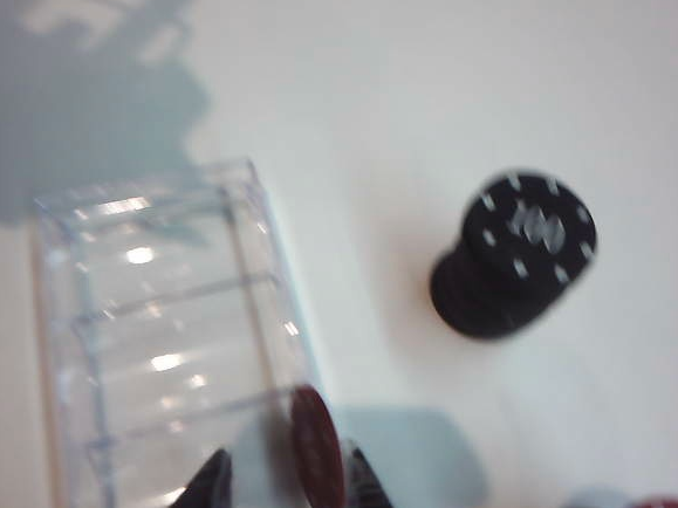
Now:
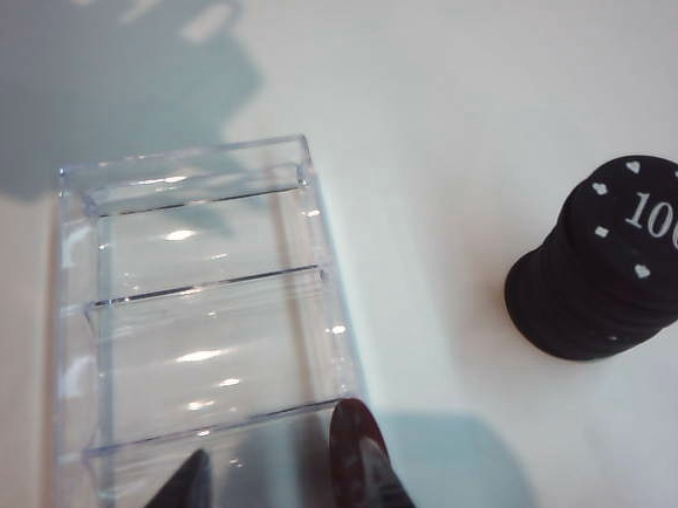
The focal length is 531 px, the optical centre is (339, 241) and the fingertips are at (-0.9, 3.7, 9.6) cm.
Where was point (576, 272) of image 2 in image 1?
[476, 273]
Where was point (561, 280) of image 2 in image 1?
[466, 279]
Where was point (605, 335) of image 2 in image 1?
[505, 321]
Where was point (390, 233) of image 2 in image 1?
[331, 239]
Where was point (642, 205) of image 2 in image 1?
[522, 217]
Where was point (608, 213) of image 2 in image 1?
[495, 226]
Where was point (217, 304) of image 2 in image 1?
[186, 311]
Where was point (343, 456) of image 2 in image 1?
[301, 432]
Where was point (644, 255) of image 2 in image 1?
[524, 259]
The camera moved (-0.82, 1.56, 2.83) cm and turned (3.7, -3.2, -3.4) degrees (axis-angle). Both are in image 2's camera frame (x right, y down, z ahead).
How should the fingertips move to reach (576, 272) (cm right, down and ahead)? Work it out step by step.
Match in image 1: (476, 273)
Lens distortion: small
Without the rotation = (476, 273) rotated by (-3.7, 3.2, 3.4) degrees = (506, 318)
Shift in x = 506 − 576 = -70 px
Pixels from centre = 506 − 339 = 167 px
Depth = (focal length × move right − pixels from centre × move ahead) ÷ shift = (531 × (-0.82) − 167 × 2.83) ÷ (-70) = (-435.42 − 472.61) ÷ (-70) = -908.03 ÷ (-70) = 13.0 cm
Right of the camera = (x − centre x) × depth ÷ focal length = (576 − 339) × 13.0 ÷ 531 = 5.8 cm
Down from the camera = (y − centre y) × depth ÷ focal length = (272 − 241) × 13.0 ÷ 531 = 0.8 cm
Offset = (right, down, depth) − fingertips = (5.8, 0.8, 13.0) − (-0.9, 3.7, 9.6) = (6.7, -2.9, 3.4) cm
Between the fingers? no
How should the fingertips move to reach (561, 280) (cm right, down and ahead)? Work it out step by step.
Match in image 1: (466, 279)
Lens distortion: small
Without the rotation = (466, 279) rotated by (-3.7, 3.2, 3.4) degrees = (495, 323)
Shift in x = 495 − 561 = -66 px
Pixels from centre = 495 − 339 = 156 px
Depth = (focal length × move right − pixels from centre × move ahead) ÷ shift = (531 × (-0.82) − 156 × 2.83) ÷ (-66) = (-435.42 − 441.48) ÷ (-66) = -876.9 ÷ (-66) = 13.3 cm
Right of the camera = (x − centre x) × depth ÷ focal length = (561 − 339) × 13.3 ÷ 531 = 5.6 cm
Down from the camera = (y − centre y) × depth ÷ focal length = (280 − 241) × 13.3 ÷ 531 = 1.0 cm
Offset = (right, down, depth) − fingertips = (5.6, 1.0, 13.3) − (-0.9, 3.7, 9.6) = (6.5, -2.7, 3.7) cm
Between the fingers? no
